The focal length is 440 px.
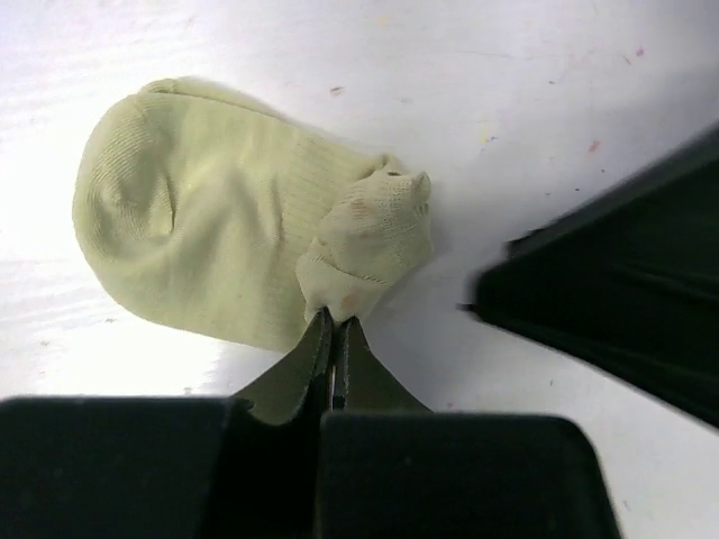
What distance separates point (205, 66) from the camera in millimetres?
148

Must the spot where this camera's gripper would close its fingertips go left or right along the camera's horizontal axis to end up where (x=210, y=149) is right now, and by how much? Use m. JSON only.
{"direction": "left", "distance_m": 0.044}

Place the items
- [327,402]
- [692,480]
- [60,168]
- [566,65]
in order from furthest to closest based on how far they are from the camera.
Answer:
[692,480]
[566,65]
[60,168]
[327,402]

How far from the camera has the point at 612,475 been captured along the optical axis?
186 millimetres

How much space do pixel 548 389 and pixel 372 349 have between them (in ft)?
0.248

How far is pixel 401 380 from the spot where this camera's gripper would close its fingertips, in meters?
0.038

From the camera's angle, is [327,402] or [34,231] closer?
[327,402]

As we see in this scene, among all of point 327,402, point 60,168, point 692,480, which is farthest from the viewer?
point 692,480

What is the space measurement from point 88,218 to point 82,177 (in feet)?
0.043

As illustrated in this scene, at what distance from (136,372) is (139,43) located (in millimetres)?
112

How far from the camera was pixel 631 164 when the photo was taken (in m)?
0.174

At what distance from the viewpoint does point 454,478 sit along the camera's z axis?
3.0 cm

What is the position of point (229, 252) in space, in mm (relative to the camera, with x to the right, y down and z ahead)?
(-44, -7, 150)

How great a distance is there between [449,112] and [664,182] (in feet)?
0.309

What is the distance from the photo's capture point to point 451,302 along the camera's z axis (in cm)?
16.9

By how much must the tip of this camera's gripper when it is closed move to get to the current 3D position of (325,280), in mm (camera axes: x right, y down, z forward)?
(-5, -15, -4)

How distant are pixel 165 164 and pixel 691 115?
204mm

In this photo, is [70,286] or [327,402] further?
[70,286]

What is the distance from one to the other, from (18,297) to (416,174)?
5.66 inches

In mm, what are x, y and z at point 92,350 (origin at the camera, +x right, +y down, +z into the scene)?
(-92, 27, 151)

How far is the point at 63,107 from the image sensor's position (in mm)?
143

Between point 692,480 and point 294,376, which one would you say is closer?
point 294,376

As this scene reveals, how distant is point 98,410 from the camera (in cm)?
3.3

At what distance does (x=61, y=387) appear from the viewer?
151mm

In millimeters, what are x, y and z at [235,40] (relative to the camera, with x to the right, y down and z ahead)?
(-42, -79, 149)

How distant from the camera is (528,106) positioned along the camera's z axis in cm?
16.6

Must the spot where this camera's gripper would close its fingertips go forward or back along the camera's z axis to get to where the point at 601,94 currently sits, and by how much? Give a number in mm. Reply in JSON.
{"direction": "forward", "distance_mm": 21}
